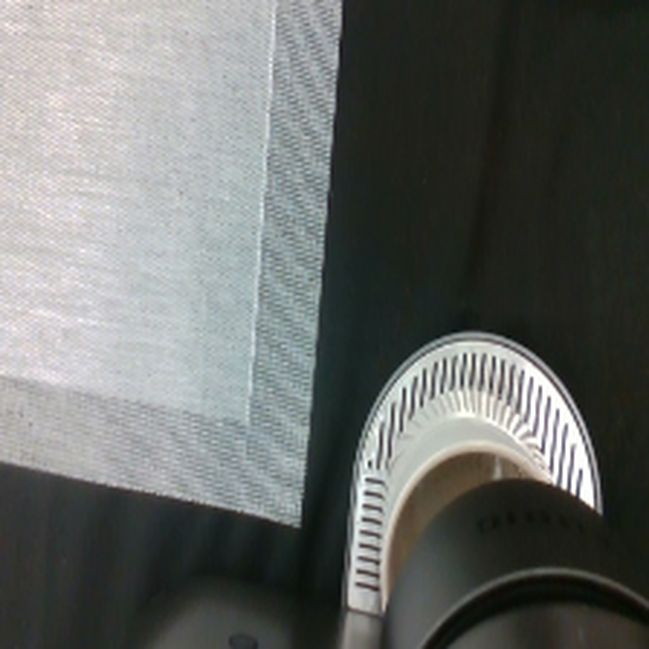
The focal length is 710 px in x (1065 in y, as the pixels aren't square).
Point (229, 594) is 3.2 cm above the work surface.
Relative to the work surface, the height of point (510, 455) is 10.5 cm.
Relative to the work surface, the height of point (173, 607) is 4.7 cm.
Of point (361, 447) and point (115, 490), point (361, 447) is higher.
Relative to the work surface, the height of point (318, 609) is 2.4 cm.
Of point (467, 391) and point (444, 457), point (444, 457) is higher.
